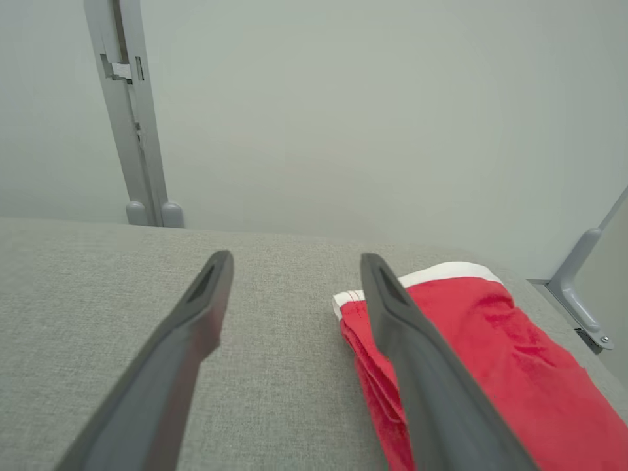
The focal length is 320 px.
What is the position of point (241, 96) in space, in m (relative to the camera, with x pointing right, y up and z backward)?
(-0.120, 0.233, -0.529)

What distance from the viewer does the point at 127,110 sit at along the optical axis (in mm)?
523

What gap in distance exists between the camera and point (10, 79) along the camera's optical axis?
18.49 inches

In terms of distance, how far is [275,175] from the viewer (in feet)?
2.03

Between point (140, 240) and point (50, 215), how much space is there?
1.522 feet

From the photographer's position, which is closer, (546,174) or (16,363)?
(16,363)

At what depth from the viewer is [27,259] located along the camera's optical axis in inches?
10.70

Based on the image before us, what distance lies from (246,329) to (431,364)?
19.5cm

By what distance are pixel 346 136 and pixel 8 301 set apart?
52.2 centimetres

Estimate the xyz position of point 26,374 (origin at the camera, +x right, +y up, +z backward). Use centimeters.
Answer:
(-18.3, -8.9, -18.4)

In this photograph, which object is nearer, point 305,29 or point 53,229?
point 53,229

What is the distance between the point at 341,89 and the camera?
1.773 feet

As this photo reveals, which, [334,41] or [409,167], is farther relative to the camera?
[409,167]

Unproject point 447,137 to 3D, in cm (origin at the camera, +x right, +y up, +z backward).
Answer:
(24.2, 17.8, -60.8)

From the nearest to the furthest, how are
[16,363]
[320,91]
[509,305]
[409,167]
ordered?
[16,363] → [509,305] → [320,91] → [409,167]

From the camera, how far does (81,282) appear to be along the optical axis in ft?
0.84

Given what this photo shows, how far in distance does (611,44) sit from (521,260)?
456mm

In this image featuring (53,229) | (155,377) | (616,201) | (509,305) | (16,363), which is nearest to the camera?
(155,377)

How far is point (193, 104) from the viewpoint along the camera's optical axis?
528mm

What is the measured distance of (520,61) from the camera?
21.46 inches

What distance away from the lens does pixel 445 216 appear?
0.71 m

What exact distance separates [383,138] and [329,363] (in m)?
0.47

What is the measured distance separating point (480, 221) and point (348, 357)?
0.60 metres
